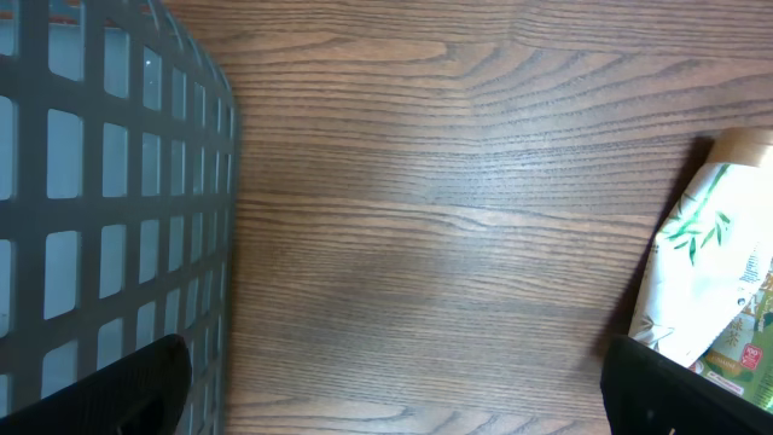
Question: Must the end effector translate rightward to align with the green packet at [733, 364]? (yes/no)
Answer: Yes.

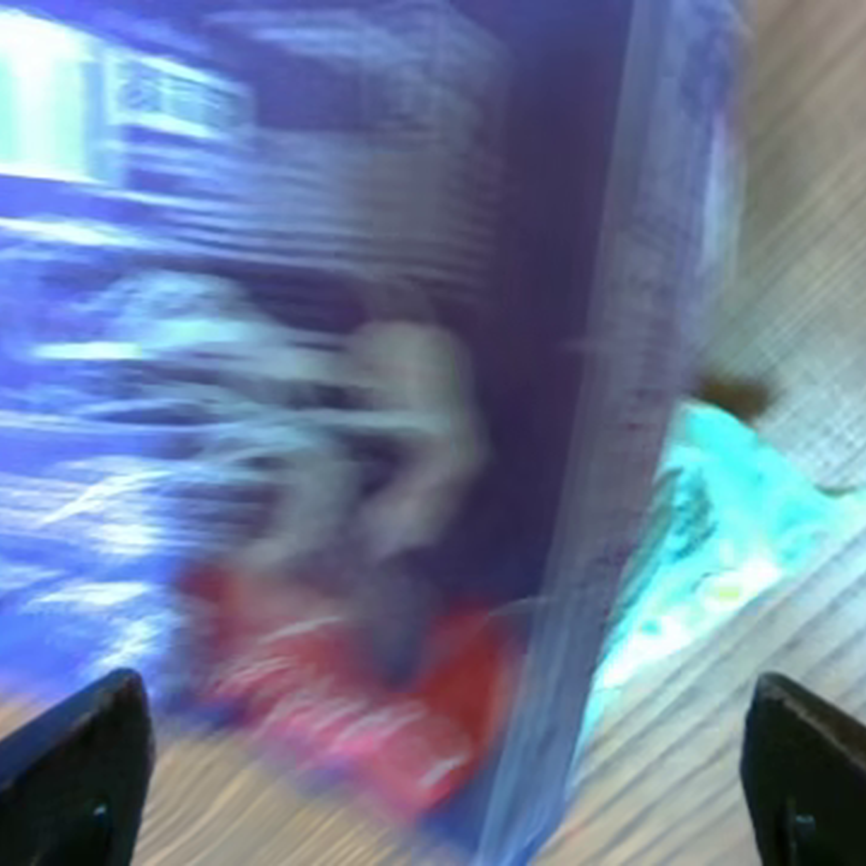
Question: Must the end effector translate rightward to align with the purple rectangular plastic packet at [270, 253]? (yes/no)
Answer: No.

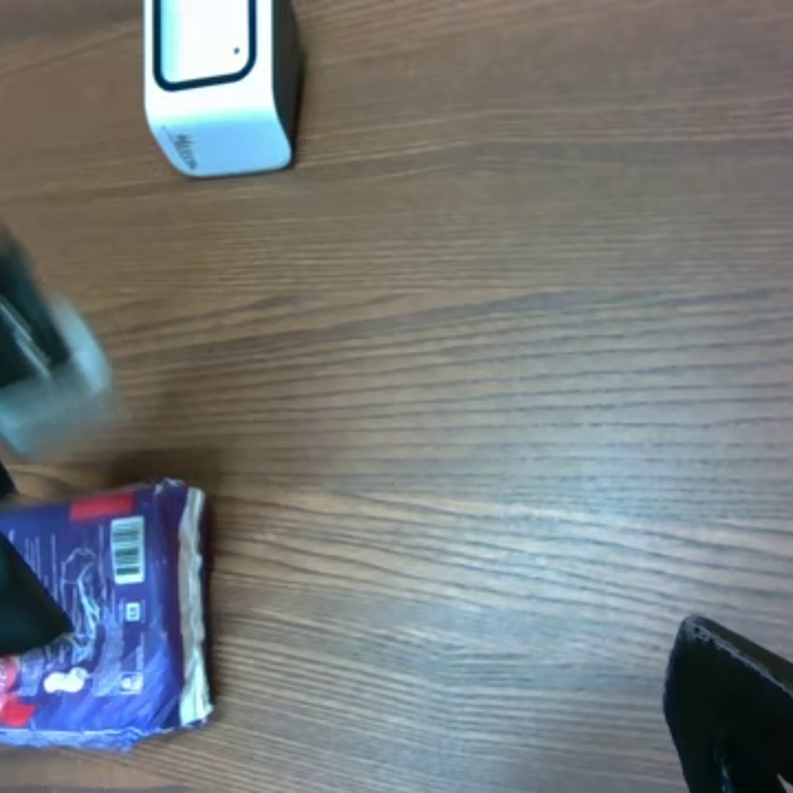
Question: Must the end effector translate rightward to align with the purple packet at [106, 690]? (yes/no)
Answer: No.

